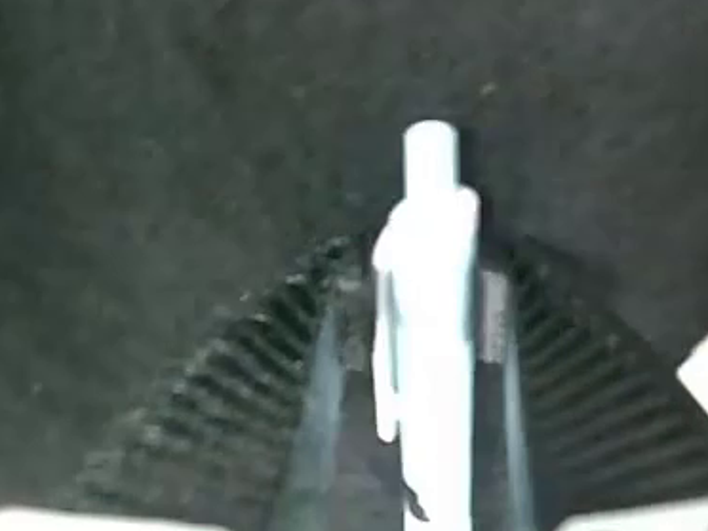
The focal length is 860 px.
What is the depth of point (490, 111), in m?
0.108
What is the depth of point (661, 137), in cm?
10.9
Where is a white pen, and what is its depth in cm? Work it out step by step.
Pixel: (423, 358)
Opposite edges: (373, 367), (472, 369)
Span in the image = sqrt((472 - 373)^2 + (369 - 367)^2) = 99 px
Actual span: about 1.4 cm
Depth = focal length * actual span / span in the image = 860 * 1.4 / 99 = 12.2 cm
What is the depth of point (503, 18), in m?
0.102
